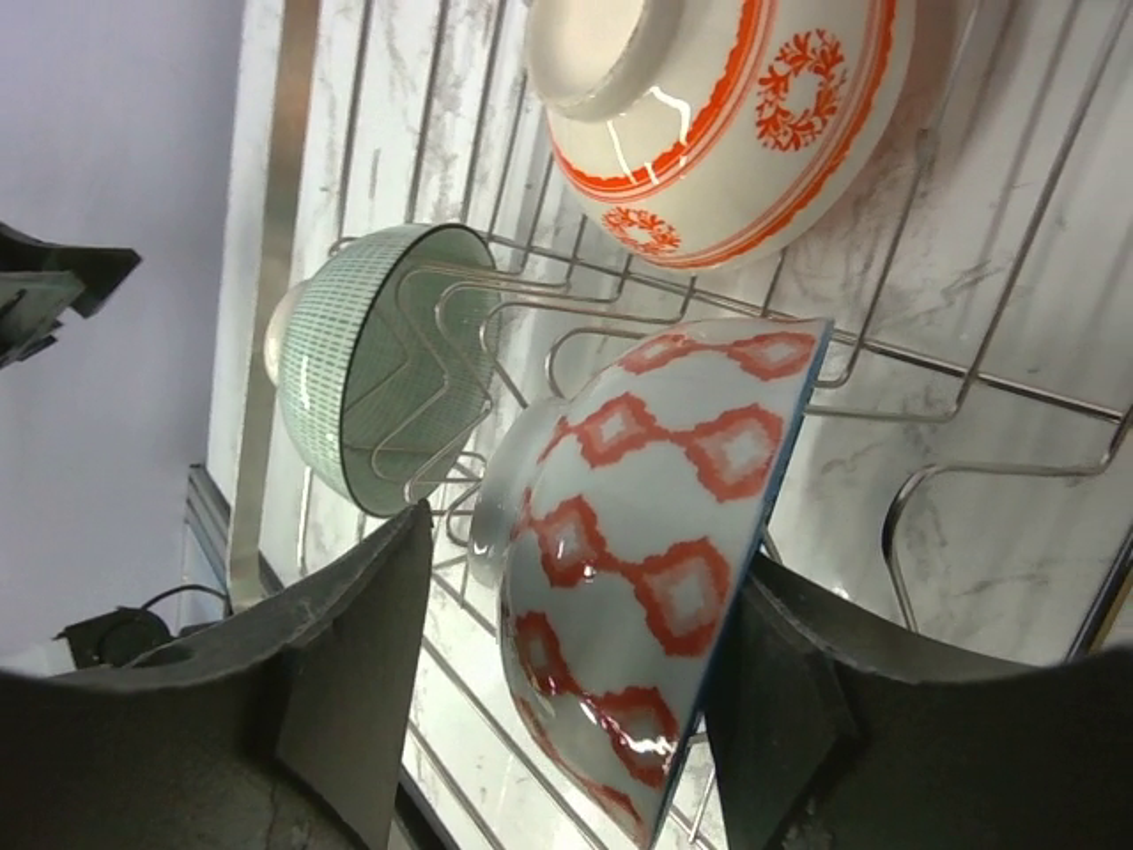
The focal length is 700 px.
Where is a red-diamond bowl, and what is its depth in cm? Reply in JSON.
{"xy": [655, 587], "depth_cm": 10.4}
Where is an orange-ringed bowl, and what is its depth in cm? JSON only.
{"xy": [726, 115], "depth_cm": 16.5}
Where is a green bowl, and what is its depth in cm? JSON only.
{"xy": [381, 379], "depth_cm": 22.8}
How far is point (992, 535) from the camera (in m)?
0.18
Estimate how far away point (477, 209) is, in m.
0.36
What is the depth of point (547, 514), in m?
0.12
